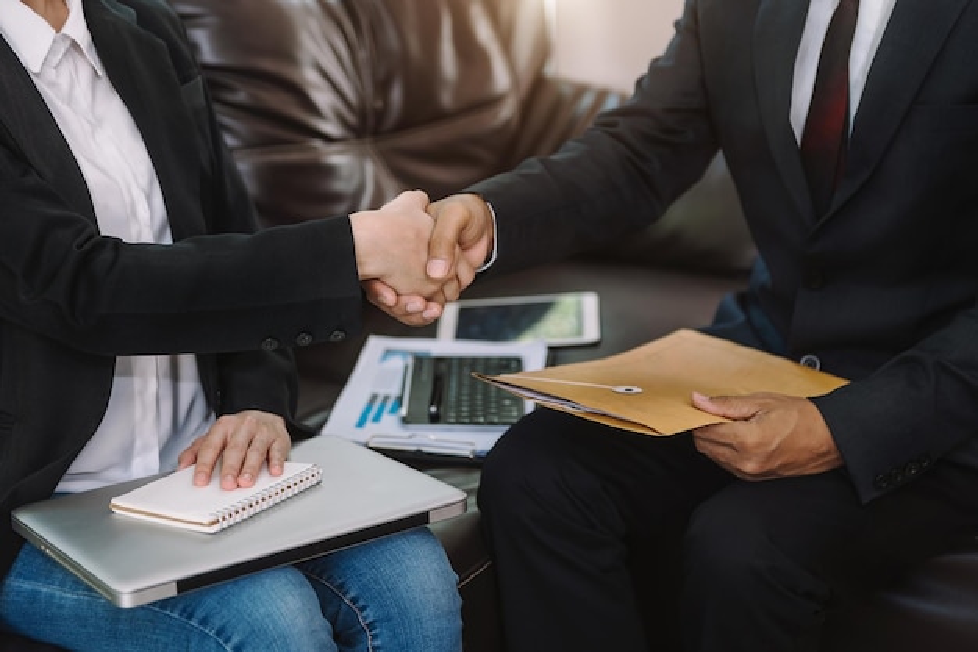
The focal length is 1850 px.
- Judging from the image, how far is the brown envelope at (664, 382) from the shirt cuff at (494, 243)?
- 0.22 meters
- Farther one, the shirt cuff or the white tablet?
- the white tablet
